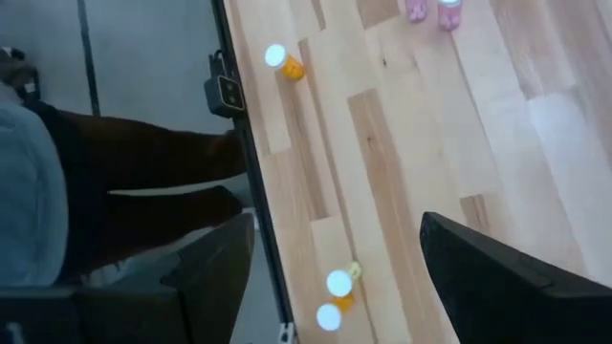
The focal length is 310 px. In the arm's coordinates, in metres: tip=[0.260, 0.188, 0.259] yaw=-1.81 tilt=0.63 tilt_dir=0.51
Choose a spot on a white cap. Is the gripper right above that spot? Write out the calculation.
White cap: at (328, 313)
Where the gripper would land: (425, 208)
Error right in the picture ≈ -0.090 m
Error up in the picture ≈ -0.107 m
Picture right, in the arm's axes = (cos(yaw), sin(yaw)) = (cos(-1.81), sin(-1.81)) = (-0.237, -0.972)
Picture up, in the arm's axes = (-sin(yaw), cos(yaw)) = (0.972, -0.237)
Move = error right × picture right + error up × picture up = -0.090 × (-0.237, -0.972) + (-0.107) × (0.972, -0.237) = (-0.083, 0.113) m
New position = tip + move = (0.260, 0.188) + (-0.083, 0.113) = (0.177, 0.301) m
Length of the move = √((-0.083)² + 0.113²) = 0.140 m
Lined up (within 0.02 m)? 0.140 ≥ 0.02, so no
